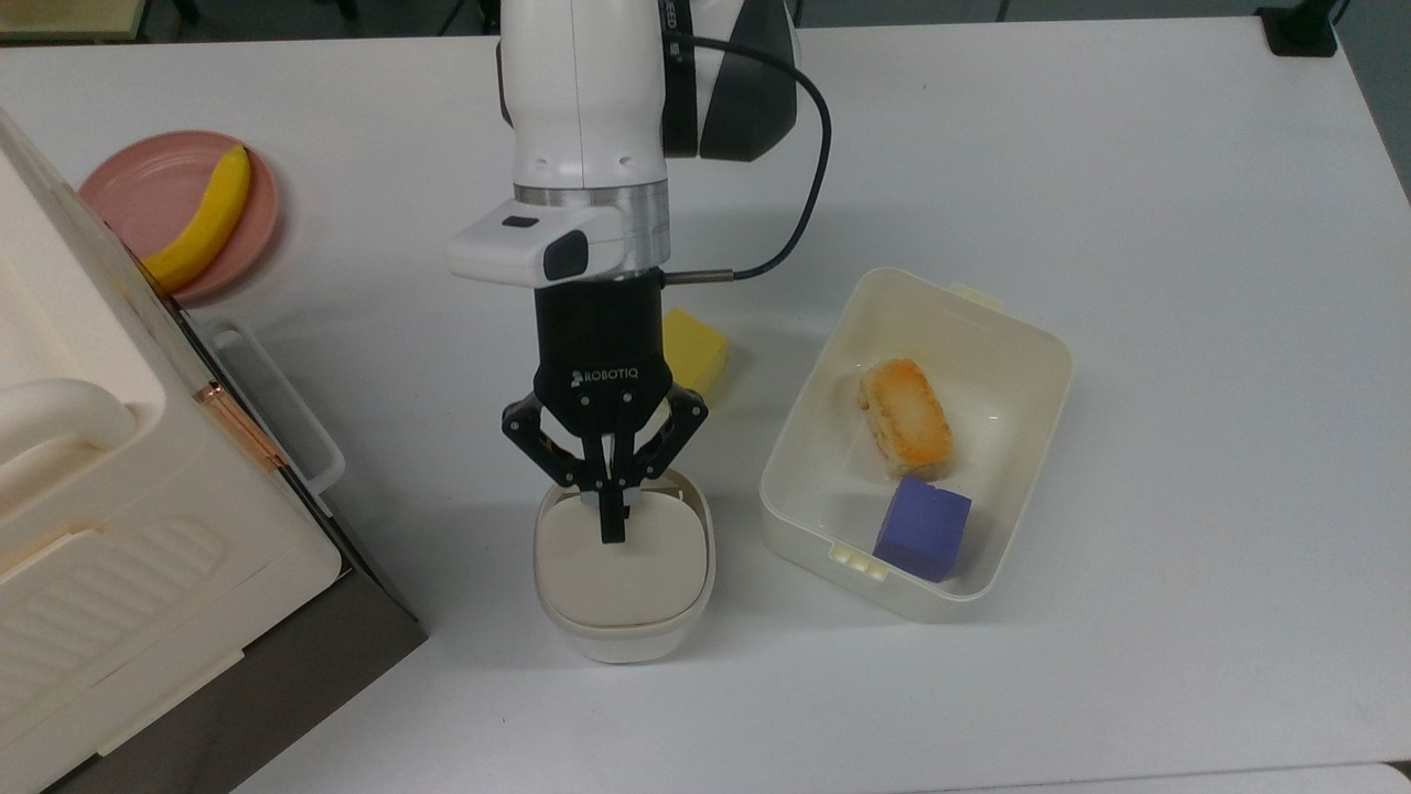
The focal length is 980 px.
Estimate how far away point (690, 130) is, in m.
0.607
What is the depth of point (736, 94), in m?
0.588
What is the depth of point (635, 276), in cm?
59.6
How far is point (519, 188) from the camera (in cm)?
54.1
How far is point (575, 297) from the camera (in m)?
0.547
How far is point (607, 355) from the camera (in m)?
0.559
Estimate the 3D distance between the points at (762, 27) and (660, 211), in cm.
13.2
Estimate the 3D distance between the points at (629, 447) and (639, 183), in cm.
16.1
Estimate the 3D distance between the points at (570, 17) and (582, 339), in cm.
17.0
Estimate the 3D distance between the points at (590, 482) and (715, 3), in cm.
30.0
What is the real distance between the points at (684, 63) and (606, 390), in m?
0.200
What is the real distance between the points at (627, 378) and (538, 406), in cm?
5.7
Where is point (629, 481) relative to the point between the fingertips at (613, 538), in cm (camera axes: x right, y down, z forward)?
1.3, -3.9, -2.4
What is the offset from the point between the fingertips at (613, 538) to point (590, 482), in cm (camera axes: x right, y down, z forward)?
-1.2, -3.9, -2.8
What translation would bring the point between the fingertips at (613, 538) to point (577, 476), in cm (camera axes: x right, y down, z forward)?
-2.0, -4.2, -3.0
